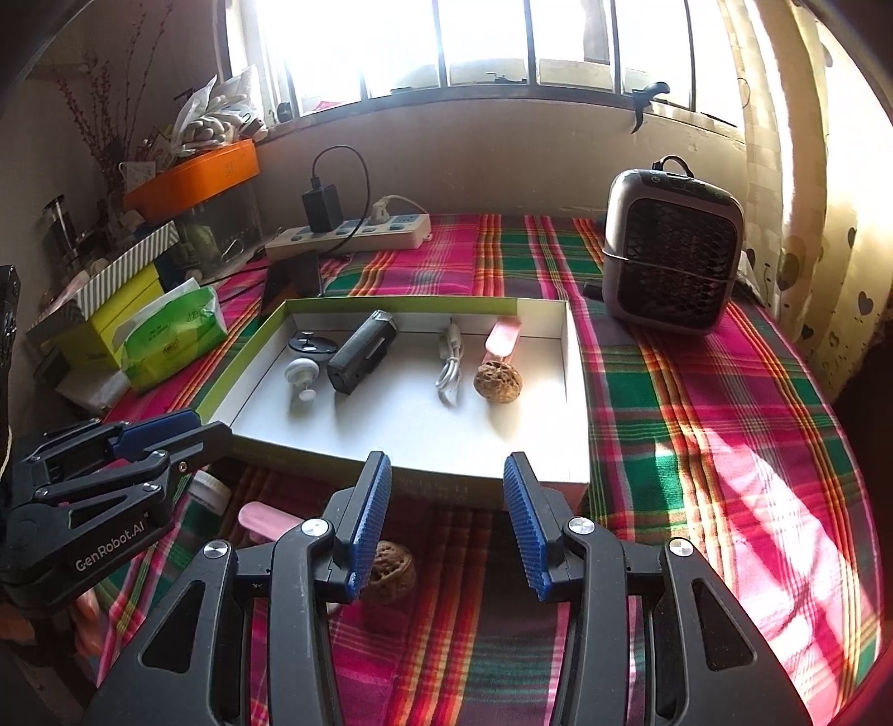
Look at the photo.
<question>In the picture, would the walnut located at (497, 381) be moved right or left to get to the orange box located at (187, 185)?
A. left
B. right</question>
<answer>A. left</answer>
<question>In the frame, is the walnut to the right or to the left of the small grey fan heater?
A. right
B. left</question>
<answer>B. left</answer>
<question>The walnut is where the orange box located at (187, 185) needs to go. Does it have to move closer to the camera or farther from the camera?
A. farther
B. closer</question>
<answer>B. closer</answer>
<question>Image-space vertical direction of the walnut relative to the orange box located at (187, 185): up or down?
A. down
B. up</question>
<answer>A. down</answer>
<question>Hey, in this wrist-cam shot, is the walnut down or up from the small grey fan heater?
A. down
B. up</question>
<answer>A. down</answer>
